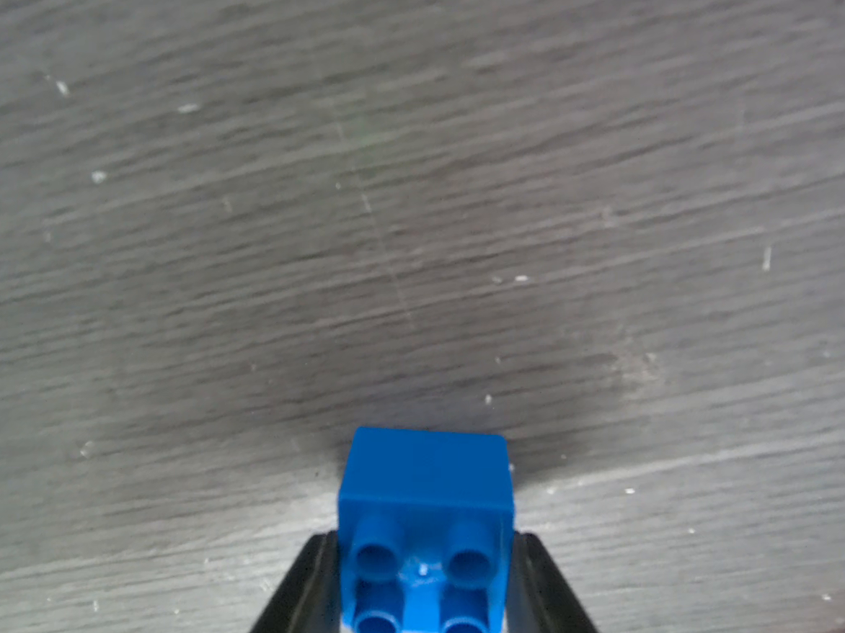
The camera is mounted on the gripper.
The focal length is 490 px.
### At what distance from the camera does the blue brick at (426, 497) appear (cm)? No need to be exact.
Approx. 9 cm

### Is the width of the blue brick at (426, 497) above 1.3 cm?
Yes

